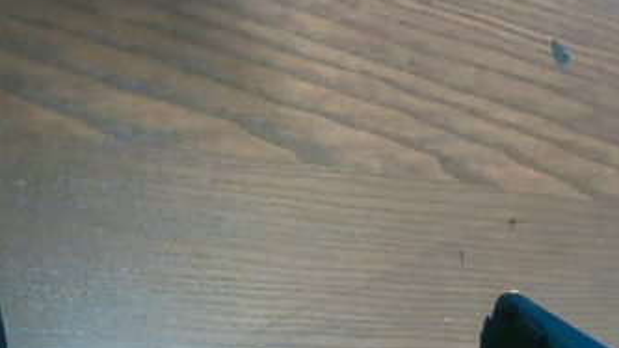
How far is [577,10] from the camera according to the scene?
0.373 metres

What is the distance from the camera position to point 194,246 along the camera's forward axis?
254mm

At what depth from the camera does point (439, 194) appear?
31.5 cm

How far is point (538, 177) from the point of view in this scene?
0.347m

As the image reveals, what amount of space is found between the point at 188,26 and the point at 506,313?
20.0cm

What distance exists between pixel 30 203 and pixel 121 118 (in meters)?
0.049

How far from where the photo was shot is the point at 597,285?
1.187 ft

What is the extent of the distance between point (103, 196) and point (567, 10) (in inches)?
11.44

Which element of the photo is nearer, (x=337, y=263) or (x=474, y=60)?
(x=337, y=263)

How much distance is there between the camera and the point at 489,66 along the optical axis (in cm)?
33.7

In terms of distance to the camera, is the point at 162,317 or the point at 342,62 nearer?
the point at 162,317

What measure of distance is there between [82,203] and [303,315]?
0.356ft

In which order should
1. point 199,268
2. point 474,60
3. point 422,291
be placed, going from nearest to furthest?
point 199,268 < point 422,291 < point 474,60

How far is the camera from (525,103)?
34.7 cm

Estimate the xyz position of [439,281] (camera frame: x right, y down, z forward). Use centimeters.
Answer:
(6.2, 5.2, 31.2)

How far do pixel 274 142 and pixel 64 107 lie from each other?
93 millimetres

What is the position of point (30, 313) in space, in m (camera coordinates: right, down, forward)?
(-0.105, 0.053, 0.222)

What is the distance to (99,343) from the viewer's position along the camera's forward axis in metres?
0.234

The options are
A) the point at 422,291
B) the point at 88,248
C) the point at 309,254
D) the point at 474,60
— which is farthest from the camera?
the point at 474,60

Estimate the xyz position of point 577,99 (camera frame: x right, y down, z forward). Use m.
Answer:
(0.154, -0.044, 0.366)

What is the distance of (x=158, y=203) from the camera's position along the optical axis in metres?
0.247

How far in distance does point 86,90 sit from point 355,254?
5.61 inches

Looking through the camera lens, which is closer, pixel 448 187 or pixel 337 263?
pixel 337 263
